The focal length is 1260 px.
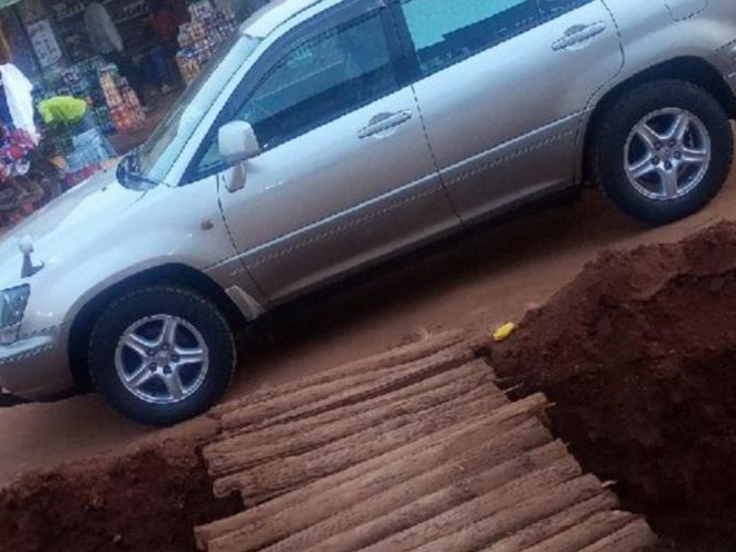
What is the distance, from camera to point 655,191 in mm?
7254

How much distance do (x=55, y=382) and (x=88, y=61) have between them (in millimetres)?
12178

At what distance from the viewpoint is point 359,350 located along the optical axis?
7.24 m

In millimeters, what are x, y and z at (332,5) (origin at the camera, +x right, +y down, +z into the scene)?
(-196, -1494, 6933)

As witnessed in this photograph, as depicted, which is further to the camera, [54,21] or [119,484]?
[54,21]

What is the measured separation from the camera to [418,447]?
16.4 ft

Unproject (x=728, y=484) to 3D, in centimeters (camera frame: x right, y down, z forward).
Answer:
(192, 111, 674)

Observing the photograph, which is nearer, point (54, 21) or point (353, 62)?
point (353, 62)

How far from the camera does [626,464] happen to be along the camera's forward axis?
656cm

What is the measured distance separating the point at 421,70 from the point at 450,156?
0.50 meters

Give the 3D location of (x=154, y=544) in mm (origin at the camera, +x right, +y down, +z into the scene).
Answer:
(-1074, 1351, 6362)

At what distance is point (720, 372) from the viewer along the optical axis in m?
6.51

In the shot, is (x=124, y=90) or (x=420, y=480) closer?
(x=420, y=480)

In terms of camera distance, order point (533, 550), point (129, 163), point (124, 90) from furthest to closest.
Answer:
point (124, 90)
point (129, 163)
point (533, 550)

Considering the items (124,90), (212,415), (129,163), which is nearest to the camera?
(212,415)

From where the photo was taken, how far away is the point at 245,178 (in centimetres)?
674

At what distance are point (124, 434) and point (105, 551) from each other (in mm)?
988

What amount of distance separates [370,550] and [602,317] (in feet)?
8.14

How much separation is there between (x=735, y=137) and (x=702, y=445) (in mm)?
2772

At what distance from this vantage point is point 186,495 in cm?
631

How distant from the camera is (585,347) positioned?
6.41 meters

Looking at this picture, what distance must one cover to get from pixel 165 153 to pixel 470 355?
2267 millimetres

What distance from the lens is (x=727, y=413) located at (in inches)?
262
